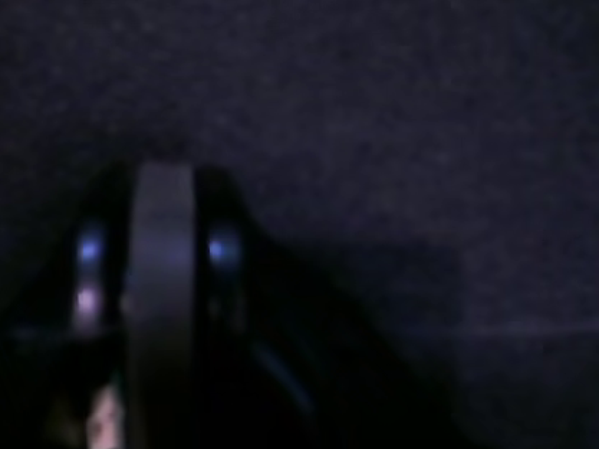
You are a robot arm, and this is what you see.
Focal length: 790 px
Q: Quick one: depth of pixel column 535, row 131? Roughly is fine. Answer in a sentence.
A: It's roughly 117 millimetres from the lens.
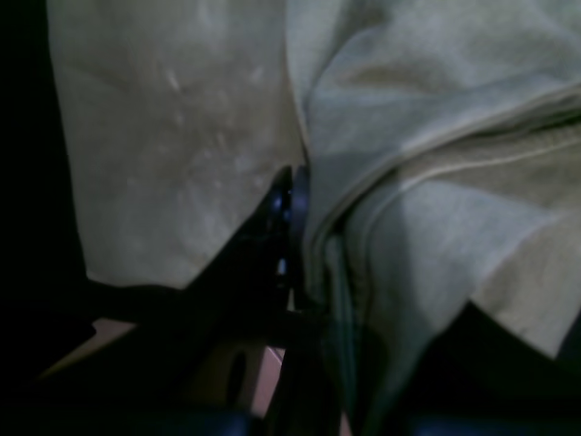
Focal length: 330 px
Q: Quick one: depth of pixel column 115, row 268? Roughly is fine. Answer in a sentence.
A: It's roughly 210 millimetres from the lens.
